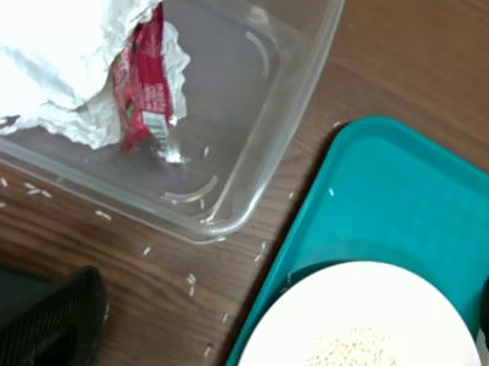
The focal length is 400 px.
Prompt: If you faced the camera, which of your ears, right or left, would be nearer to the teal tray seen at (399,201)?
Response: left

Prompt: To keep the part of the white plate seen at (368,297) in view, which half of the photo should you cover, the left or right?
Response: left

